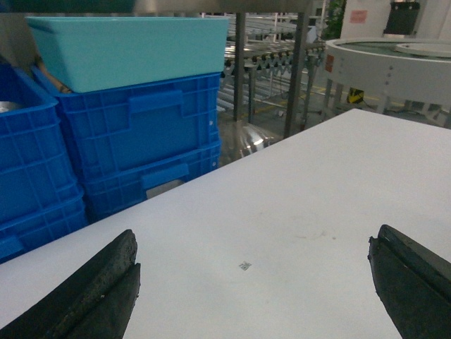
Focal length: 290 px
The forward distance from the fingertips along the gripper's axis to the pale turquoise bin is 39 centimetres.
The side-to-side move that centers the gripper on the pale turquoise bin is 22 centimetres left.
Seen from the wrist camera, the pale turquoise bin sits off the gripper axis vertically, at 1 centimetre up.
